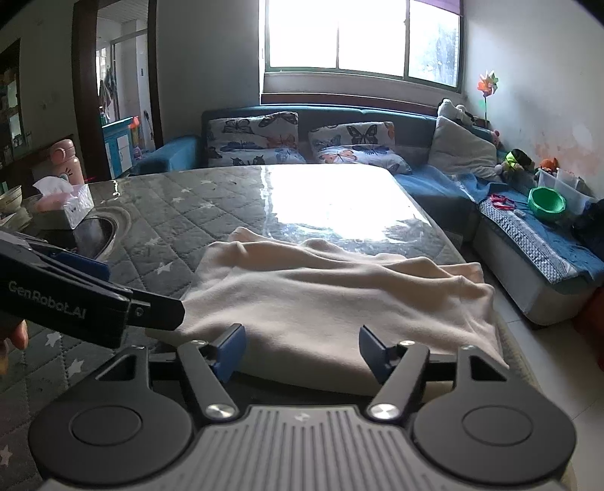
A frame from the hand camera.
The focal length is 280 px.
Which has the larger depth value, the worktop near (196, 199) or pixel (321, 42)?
Pixel (321, 42).
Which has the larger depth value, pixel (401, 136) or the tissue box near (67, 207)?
Pixel (401, 136).
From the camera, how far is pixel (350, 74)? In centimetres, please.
About 215.1 centimetres.
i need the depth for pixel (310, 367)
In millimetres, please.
About 168 millimetres.
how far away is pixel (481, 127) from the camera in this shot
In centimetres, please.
About 194.7 centimetres.
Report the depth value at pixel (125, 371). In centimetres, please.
About 6.9 centimetres.
